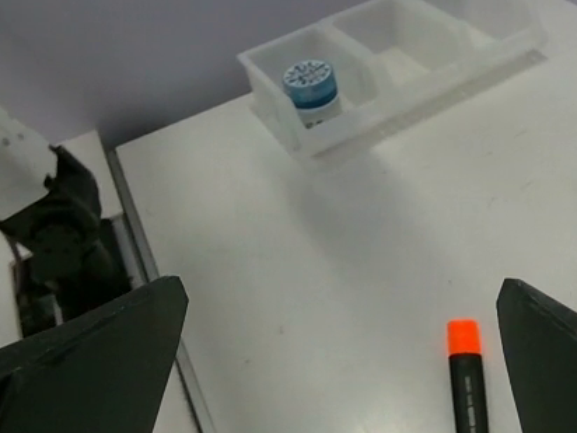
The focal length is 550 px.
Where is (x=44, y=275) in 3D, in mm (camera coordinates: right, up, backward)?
(-211, -51, -506)

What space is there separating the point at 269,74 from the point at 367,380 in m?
0.44

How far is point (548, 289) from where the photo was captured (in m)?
0.46

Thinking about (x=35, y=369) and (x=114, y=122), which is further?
(x=114, y=122)

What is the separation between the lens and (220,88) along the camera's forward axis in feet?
2.70

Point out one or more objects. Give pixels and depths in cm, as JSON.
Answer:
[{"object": "tray", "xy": [460, 77], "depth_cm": 66.2}, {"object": "orange-capped marker", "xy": [467, 381], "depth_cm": 40.9}]

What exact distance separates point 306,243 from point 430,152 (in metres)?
0.19

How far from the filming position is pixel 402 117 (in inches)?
26.79

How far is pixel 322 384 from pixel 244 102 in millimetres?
451

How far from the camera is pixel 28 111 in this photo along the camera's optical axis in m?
0.75

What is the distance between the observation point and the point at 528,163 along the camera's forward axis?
57.8 cm

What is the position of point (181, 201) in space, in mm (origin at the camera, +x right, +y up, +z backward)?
(-123, 18, -662)

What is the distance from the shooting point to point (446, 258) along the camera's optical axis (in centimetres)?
51.4

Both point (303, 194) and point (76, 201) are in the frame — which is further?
point (303, 194)

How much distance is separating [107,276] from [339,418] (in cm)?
26.5

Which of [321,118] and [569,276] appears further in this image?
[321,118]

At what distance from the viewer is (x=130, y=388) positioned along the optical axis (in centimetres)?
12.2

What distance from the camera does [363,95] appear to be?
2.258 feet
